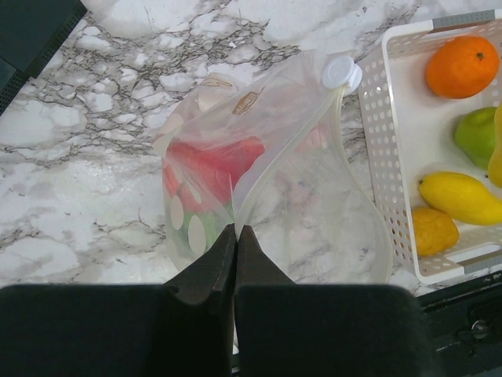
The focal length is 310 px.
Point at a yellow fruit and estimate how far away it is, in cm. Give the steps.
Position in the image: (456, 194)
Endpoints: (455, 219), (469, 176)
Apparent size = sqrt((469 - 455)^2 + (219 - 176)^2) = 45 px
Real size ≈ 6.0 cm
Distance from the camera = focal length * real size / apparent size = 310 * 6.0 / 45 = 41.3 cm
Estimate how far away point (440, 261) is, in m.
0.390
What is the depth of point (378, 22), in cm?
41.1
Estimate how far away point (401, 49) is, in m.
0.384
